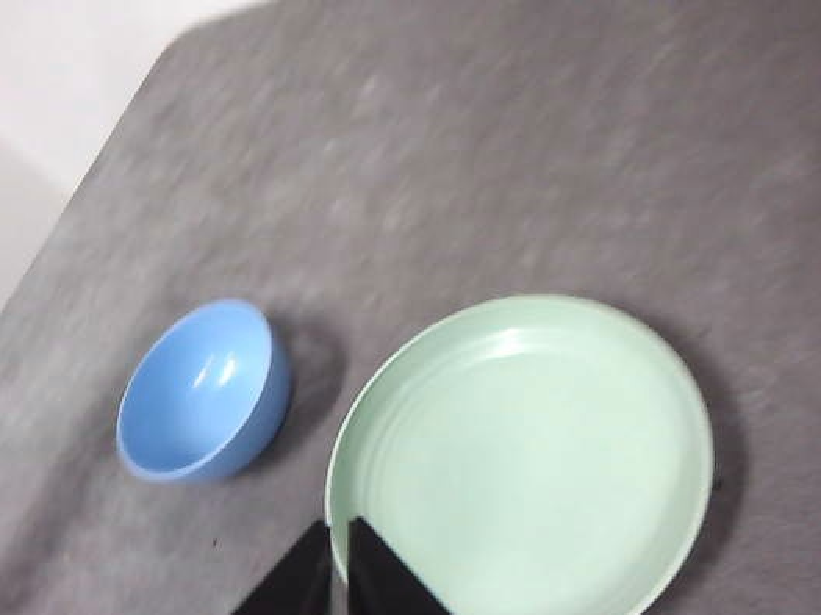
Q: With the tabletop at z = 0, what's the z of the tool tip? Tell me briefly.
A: The tool tip's height over the tabletop is 23.9 centimetres.
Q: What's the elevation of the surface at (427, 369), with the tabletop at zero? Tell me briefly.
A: The surface at (427, 369) is 1.6 centimetres above the tabletop.
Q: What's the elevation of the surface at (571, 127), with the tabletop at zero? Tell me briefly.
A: Relative to the tabletop, the height of the surface at (571, 127) is 0.0 centimetres.
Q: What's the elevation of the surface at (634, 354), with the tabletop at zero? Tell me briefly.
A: Relative to the tabletop, the height of the surface at (634, 354) is 1.7 centimetres.
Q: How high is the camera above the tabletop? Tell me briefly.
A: The lens's height over the tabletop is 34.0 centimetres.
